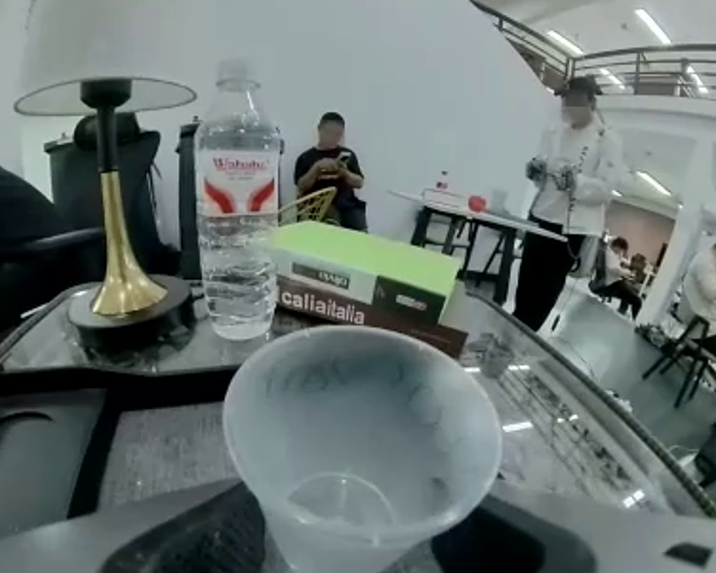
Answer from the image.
Which is nearest the camera out of point column 570, row 330 and point column 368, row 353?

point column 368, row 353

The cup at column 362, row 444 and point column 524, row 396: how much farther off is the second one?

0.14m

Could you work out the distance between the cup at column 362, row 444 and point column 368, row 353?

0.04m

In terms of distance from the camera, does point column 509, row 412 exceed point column 288, row 168?

nope

How far is point column 570, row 330 located from point column 288, row 168?

2.76m

